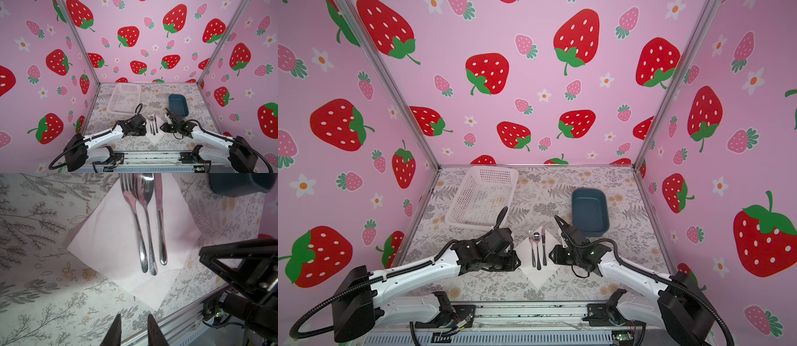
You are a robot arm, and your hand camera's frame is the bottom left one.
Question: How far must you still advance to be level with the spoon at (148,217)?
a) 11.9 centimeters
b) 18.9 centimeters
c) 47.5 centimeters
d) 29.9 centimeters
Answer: a

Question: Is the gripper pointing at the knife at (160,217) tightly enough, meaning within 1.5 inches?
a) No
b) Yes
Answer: a

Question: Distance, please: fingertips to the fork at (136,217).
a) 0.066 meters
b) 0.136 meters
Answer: b

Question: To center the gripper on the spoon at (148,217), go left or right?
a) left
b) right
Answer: b

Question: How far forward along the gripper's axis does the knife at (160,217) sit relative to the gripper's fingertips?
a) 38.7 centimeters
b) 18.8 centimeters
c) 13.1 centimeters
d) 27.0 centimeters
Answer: c

